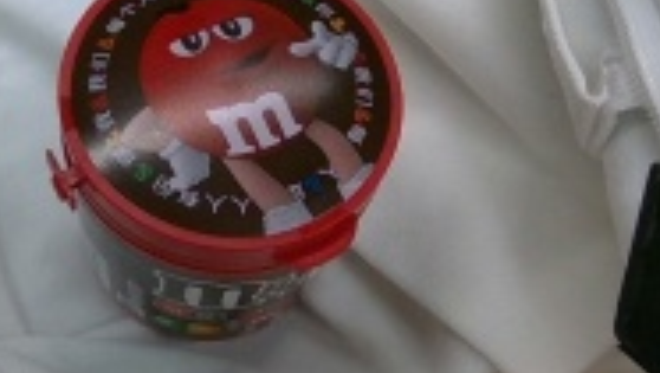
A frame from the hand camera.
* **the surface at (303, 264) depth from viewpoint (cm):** 14
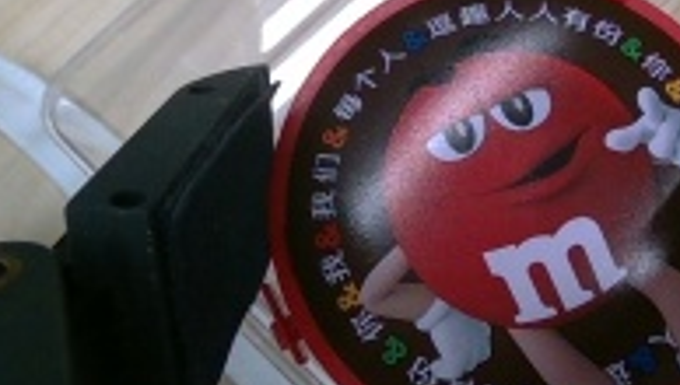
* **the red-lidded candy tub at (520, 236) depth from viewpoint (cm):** 9
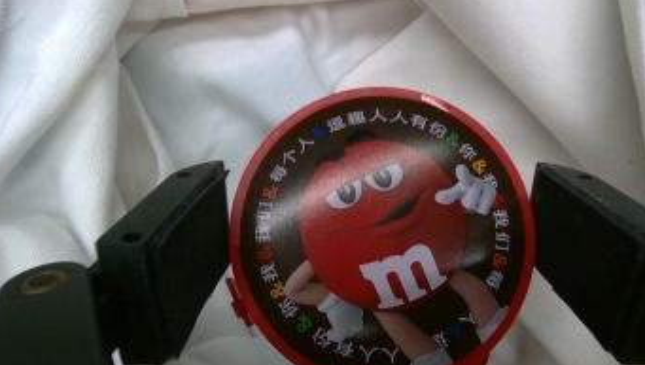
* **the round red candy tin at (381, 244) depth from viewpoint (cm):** 8
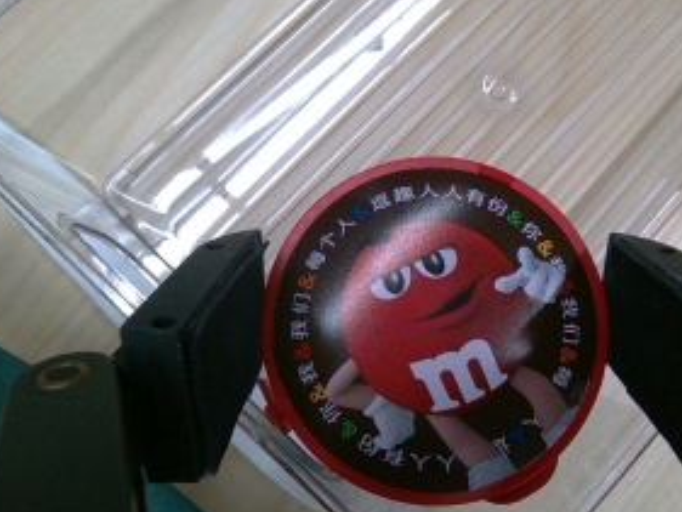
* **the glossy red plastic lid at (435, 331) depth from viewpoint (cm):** 8
